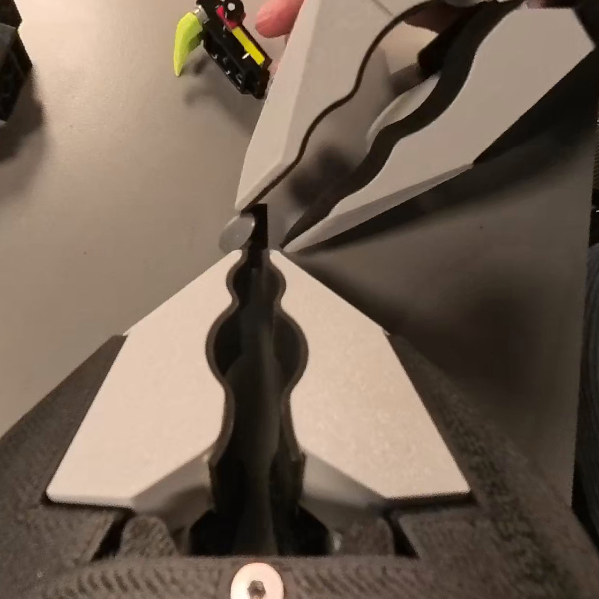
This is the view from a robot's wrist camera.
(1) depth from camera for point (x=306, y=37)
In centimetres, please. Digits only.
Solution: 11.7
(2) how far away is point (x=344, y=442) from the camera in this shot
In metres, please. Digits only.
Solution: 0.073
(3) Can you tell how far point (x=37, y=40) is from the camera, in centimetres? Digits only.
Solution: 15.4
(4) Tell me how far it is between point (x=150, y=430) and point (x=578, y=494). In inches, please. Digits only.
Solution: 9.3
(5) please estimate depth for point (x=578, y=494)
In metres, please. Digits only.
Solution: 0.227
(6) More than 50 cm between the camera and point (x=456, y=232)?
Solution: No.
